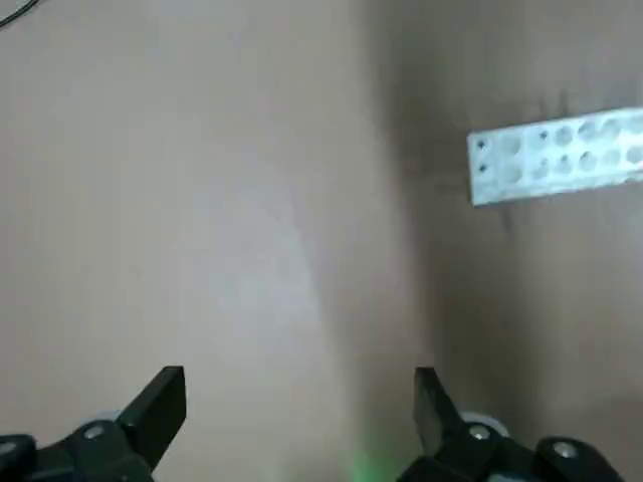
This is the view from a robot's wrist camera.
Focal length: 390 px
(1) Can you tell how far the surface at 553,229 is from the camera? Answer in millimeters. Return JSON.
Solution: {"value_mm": 579}
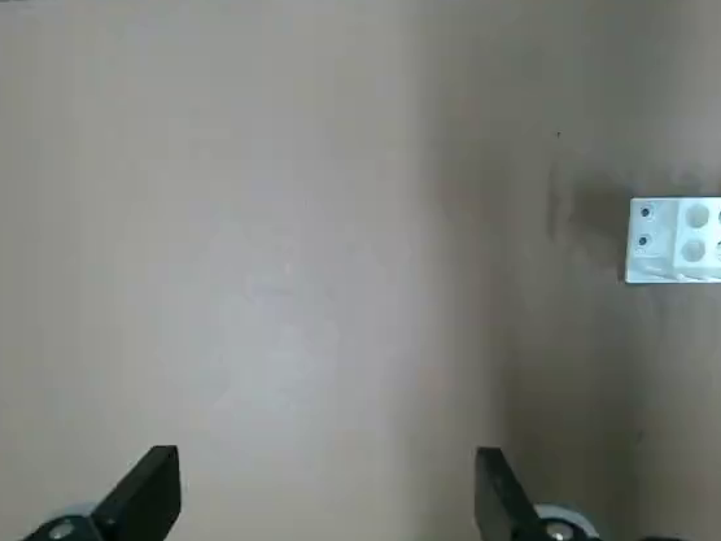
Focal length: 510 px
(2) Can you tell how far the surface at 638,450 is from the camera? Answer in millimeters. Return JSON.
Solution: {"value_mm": 638}
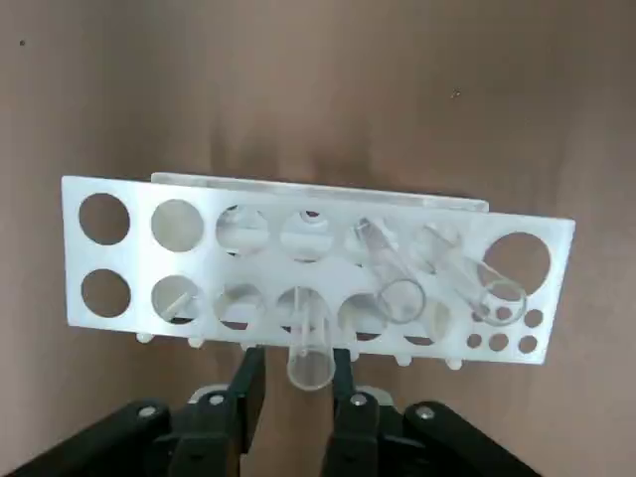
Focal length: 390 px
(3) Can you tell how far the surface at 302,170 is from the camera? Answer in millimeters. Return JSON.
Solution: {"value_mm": 256}
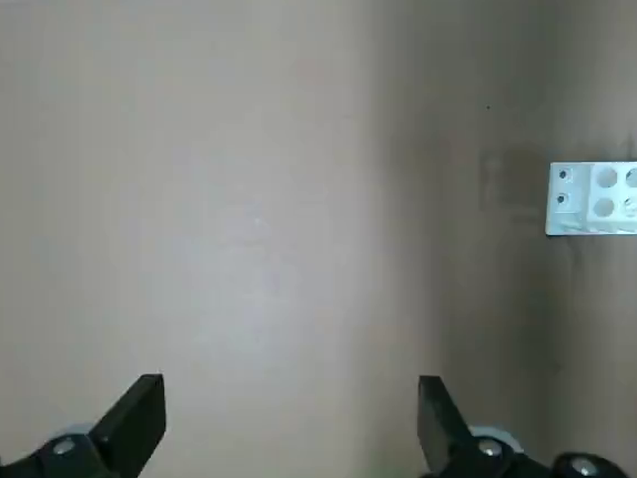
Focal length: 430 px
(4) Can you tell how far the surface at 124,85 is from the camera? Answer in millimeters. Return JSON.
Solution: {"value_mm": 576}
